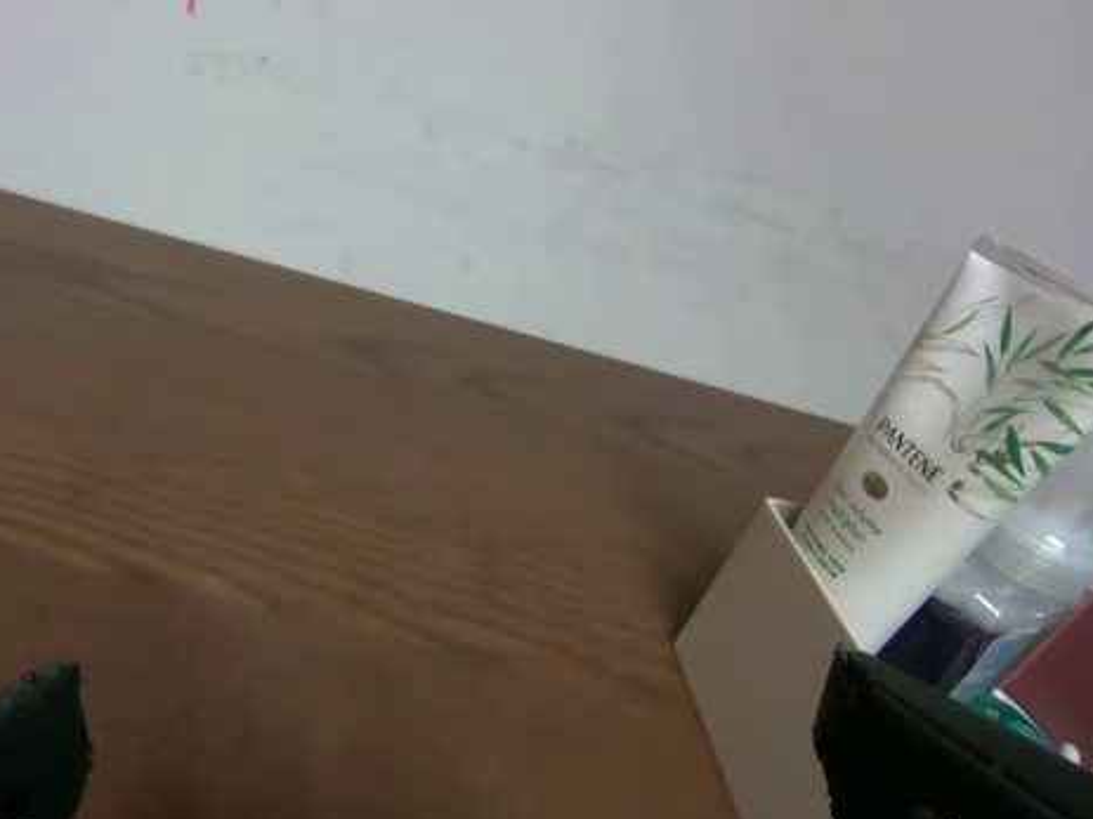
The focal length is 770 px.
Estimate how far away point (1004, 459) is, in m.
0.238
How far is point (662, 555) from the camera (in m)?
0.425
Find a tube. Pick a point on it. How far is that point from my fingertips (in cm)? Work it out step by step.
Where the fingertips would meet: at (432, 698), depth ≈ 9.5 cm
Tube: at (1028, 362), depth ≈ 23.2 cm
Ahead = object depth - fingertip depth = 23.2 - 9.5 = 13.7 cm
Right of the fingertips ≈ 18.1 cm
Down from the fingertips ≈ -5.4 cm
Distance = √(ahead² + right² + down²) = √(13.7² + 18.1² + (-5.4)²) = 23.3 cm
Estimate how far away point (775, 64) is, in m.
0.508
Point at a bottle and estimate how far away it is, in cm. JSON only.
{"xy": [1028, 574], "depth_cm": 27.7}
